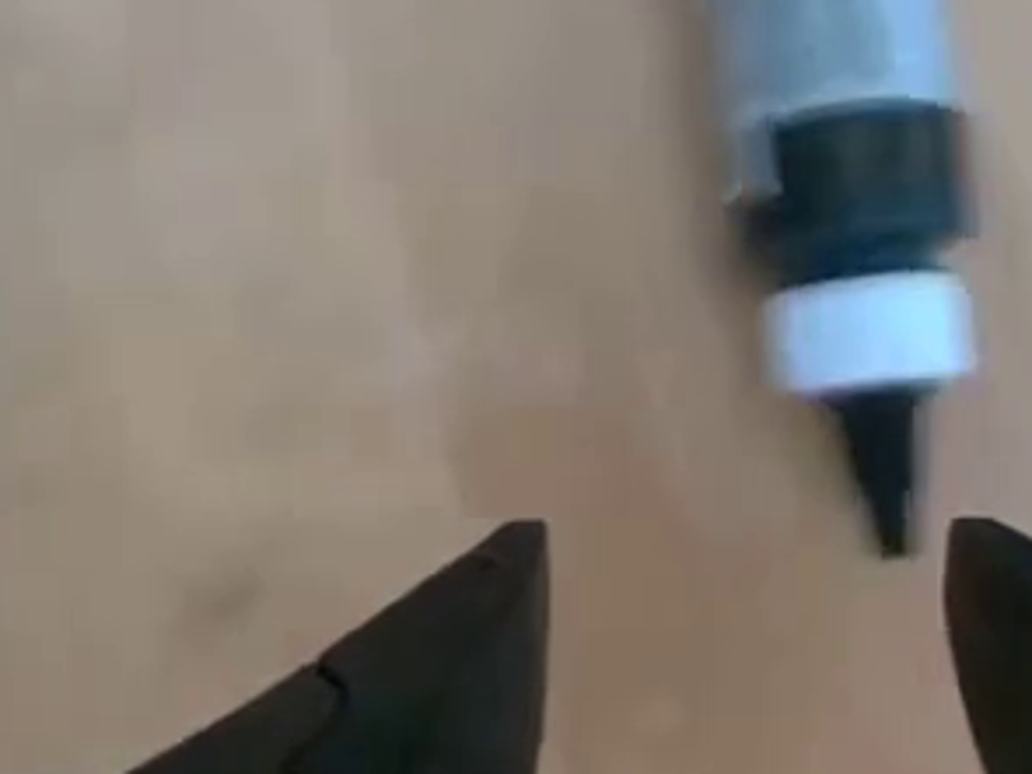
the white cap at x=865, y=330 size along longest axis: 1.1 inches.
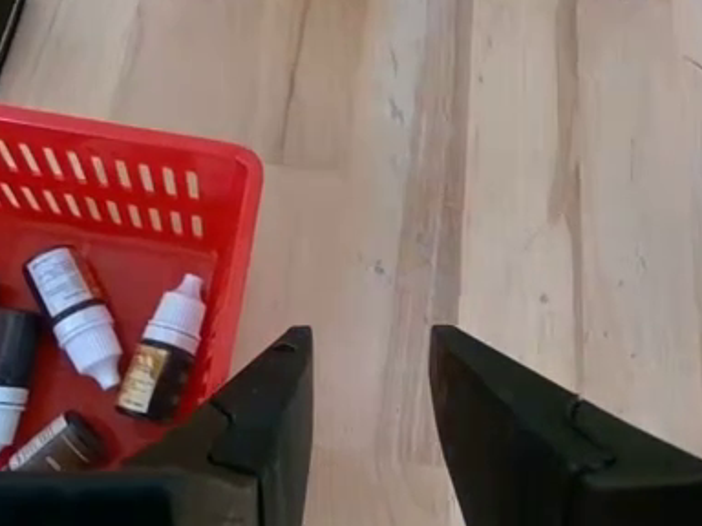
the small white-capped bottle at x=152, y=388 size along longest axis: 1.8 inches.
